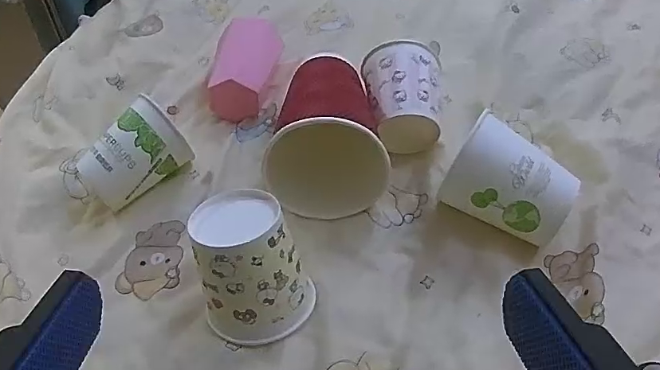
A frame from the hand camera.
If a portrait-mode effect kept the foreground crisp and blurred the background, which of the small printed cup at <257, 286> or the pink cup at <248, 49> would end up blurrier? the pink cup
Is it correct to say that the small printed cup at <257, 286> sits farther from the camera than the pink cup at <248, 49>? no
